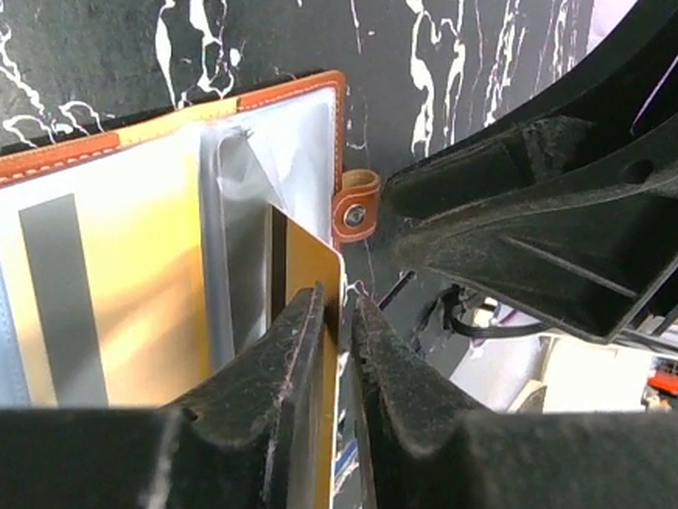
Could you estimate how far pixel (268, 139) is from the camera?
Somewhere near 7.4 in.
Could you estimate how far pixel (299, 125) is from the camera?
Somewhere near 8.0 in.
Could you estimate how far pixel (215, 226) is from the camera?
Somewhere near 6.9 in.
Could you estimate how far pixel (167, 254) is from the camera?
Somewhere near 6.4 in.
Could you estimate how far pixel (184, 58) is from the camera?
Somewhere near 6.2 in.
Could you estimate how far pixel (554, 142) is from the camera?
Somewhere near 8.3 in.
